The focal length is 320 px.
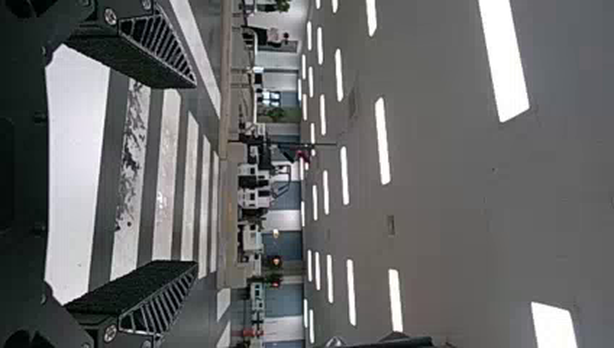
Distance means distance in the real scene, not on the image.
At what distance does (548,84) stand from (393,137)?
7.997 ft

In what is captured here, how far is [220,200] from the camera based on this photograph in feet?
21.84

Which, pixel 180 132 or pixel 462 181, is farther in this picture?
pixel 180 132

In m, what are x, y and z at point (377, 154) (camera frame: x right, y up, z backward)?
(1.007, 0.281, -4.866)

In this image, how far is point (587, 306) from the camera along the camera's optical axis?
5.240 ft

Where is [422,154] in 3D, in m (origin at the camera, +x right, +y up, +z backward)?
(1.196, 0.198, -3.414)

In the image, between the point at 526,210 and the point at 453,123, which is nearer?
the point at 526,210

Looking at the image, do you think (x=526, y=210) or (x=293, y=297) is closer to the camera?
(x=526, y=210)

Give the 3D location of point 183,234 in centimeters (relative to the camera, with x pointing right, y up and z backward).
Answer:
(-158.1, -75.5, -385.0)

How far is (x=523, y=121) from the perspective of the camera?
6.575 feet

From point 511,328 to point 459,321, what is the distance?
0.64 metres

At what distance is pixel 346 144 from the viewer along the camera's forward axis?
6.79m

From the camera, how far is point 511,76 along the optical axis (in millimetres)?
2096

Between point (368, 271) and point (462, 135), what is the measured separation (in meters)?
3.33

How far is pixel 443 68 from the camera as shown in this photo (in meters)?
2.96

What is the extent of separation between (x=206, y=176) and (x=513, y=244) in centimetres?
443.2

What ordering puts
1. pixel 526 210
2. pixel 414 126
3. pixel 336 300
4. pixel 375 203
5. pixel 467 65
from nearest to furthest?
pixel 526 210
pixel 467 65
pixel 414 126
pixel 375 203
pixel 336 300

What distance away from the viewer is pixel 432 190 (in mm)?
3199

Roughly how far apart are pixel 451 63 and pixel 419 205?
150.7 centimetres

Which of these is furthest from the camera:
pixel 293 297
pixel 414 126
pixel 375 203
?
pixel 293 297

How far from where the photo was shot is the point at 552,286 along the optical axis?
179.4 centimetres

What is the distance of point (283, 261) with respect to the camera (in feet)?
45.33

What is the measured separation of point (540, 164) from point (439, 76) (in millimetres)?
1479
